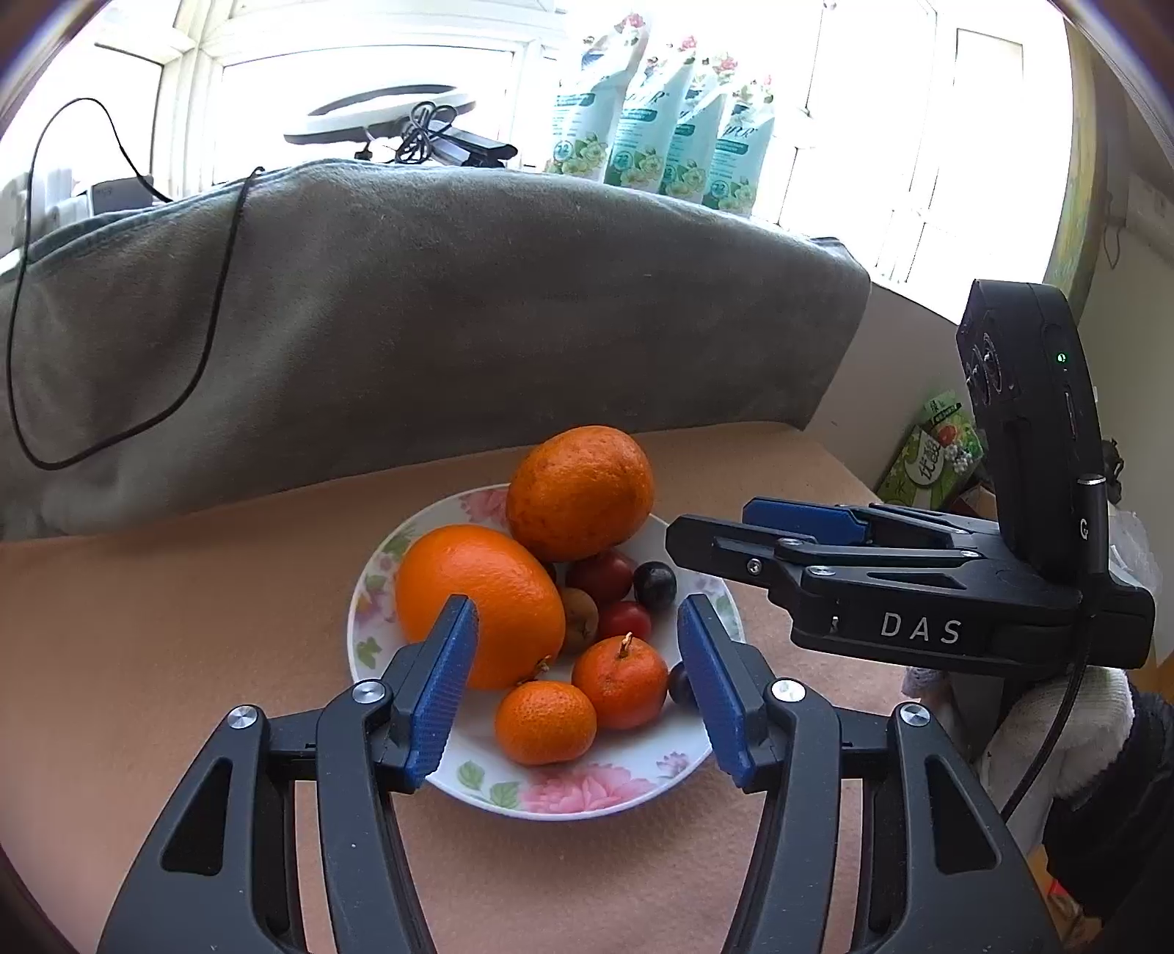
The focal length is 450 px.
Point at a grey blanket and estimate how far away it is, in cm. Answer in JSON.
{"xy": [405, 316], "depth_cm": 20.0}
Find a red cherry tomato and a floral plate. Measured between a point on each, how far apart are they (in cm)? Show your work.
Red cherry tomato: pixel (625, 617), depth ≈ 20.5 cm
Floral plate: pixel (625, 770), depth ≈ 14.8 cm
Difference in the image plane ≈ 4.7 cm
Depth difference = 20.5 − 14.8 = 5.7 cm
Distance = √(difference in the image plane² + depth difference²) = √(4.7² + 5.7²) = 7.4 cm
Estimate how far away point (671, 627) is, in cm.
21.4
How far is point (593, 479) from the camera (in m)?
0.18
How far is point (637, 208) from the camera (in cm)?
22.6
